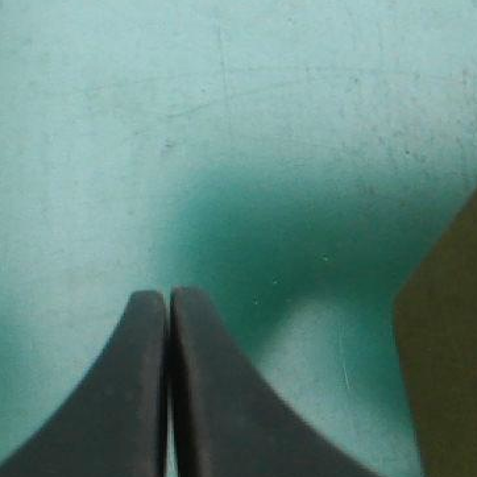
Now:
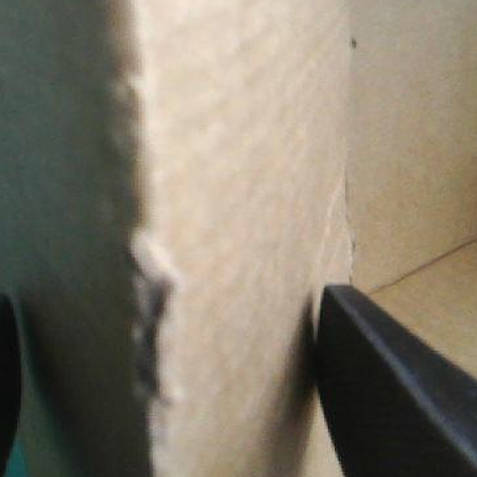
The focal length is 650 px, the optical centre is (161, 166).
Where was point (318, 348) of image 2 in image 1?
on the gripper
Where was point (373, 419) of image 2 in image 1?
on the gripper
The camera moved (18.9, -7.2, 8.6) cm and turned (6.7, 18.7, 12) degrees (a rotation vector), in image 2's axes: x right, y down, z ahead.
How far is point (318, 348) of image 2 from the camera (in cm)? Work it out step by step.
Match in image 1: it moves with the camera, so can't triangulate
Depth: about 11.8 cm
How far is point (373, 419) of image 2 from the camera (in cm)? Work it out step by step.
Match in image 1: it moves with the camera, so can't triangulate
Depth: about 9.3 cm
